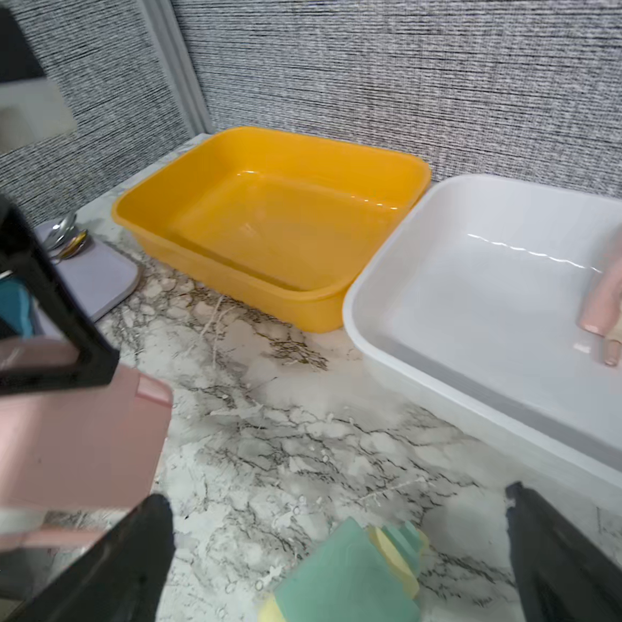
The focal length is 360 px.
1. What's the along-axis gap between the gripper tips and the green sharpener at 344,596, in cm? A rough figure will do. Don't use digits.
Three centimetres
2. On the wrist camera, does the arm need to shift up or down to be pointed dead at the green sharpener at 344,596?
Down
